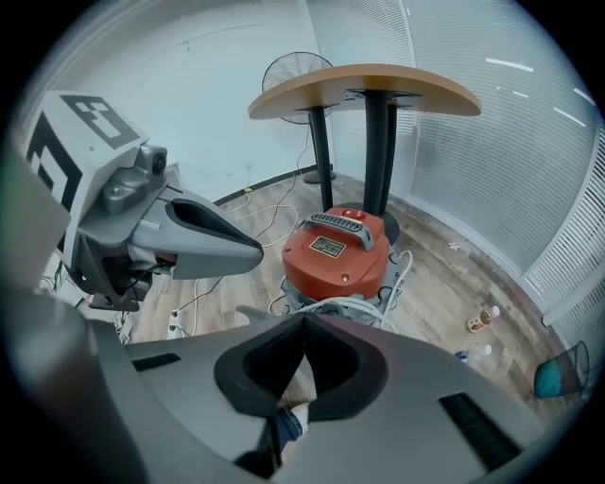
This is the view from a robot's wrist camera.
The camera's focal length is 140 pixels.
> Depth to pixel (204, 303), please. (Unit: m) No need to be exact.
About 0.67 m
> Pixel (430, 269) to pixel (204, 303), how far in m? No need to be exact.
About 1.27 m
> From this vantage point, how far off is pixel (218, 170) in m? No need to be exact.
About 1.45 m
